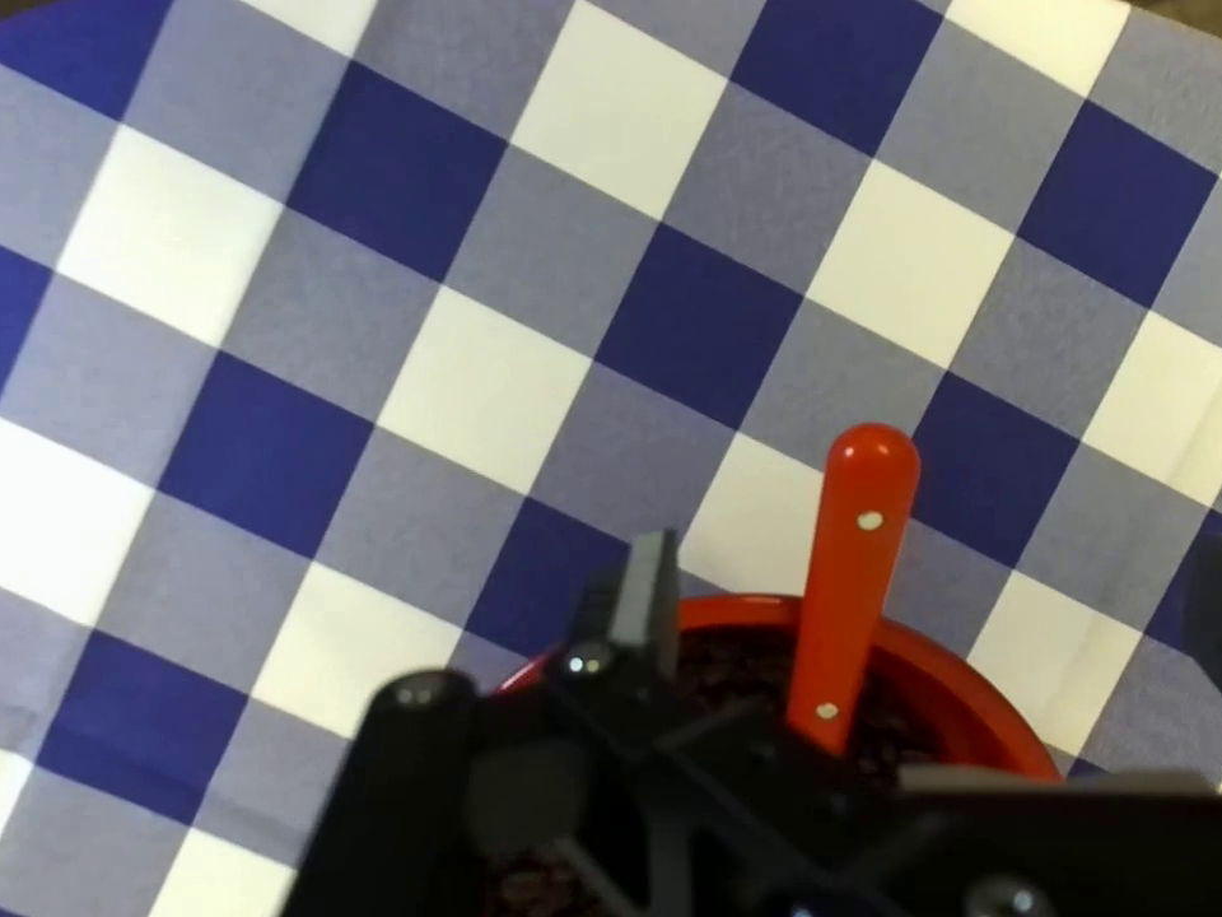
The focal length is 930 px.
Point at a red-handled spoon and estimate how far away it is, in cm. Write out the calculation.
Position in the image: (873, 466)
Opposite edges: (807, 576), (885, 596)
Size in the image = sqrt((885 - 807)^2 + (596 - 576)^2) = 81 px
Real size: about 1.7 cm
Distance from the camera = focal length * real size / size in the image = 930 * 1.7 / 81 = 19.5 cm
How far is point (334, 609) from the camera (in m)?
0.253
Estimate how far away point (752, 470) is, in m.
0.258
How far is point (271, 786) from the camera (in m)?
0.256
